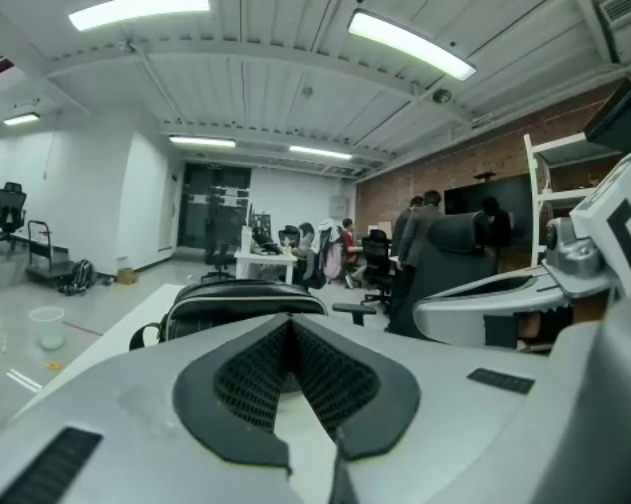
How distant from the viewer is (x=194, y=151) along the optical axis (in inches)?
153.44

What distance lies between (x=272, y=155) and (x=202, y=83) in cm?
231.3

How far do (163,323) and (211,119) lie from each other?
3833 millimetres

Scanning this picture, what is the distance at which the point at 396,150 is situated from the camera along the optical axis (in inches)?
152.14

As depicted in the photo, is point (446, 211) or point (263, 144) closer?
point (446, 211)

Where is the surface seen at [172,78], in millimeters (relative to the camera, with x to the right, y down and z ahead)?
(-1774, -2173, 1575)

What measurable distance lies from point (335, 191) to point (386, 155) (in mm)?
1563

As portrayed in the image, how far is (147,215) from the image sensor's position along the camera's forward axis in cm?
292.1

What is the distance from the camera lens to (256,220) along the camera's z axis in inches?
76.83

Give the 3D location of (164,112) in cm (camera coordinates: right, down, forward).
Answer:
(-252.3, -230.5, 231.8)

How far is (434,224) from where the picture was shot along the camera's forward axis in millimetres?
923

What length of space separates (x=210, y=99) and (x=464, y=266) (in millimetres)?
3410

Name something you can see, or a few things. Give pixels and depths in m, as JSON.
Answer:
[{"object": "bag", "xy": [236, 300], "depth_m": 0.269}]

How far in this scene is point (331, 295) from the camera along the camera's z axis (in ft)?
11.151

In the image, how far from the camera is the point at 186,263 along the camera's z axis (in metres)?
4.096

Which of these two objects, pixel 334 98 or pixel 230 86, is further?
pixel 334 98

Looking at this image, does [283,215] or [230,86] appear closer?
[230,86]

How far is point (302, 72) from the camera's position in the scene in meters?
1.779
